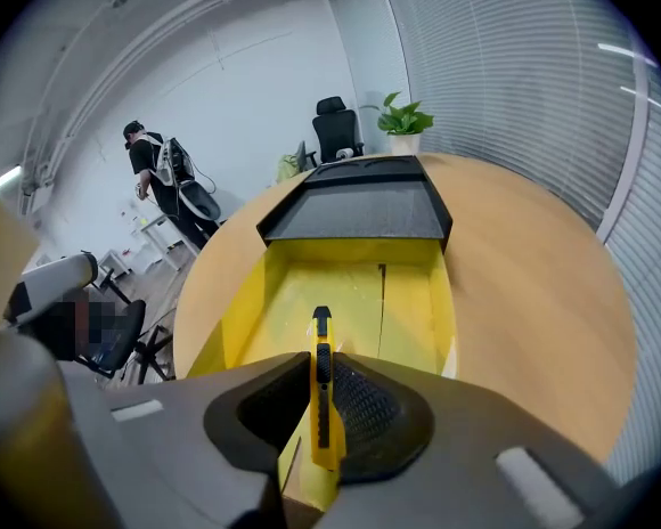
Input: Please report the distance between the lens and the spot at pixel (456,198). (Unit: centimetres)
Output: 30.3 centimetres.
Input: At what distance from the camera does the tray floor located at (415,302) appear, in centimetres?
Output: Close to 16.4 centimetres.
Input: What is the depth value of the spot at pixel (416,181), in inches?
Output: It's roughly 9.0 inches from the lens.
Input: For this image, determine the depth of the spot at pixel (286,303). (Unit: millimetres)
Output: Estimated at 195 millimetres.
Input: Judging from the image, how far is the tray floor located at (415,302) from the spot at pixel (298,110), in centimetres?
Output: They're about 245.4 centimetres apart.
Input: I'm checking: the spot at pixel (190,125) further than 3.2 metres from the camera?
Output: No.
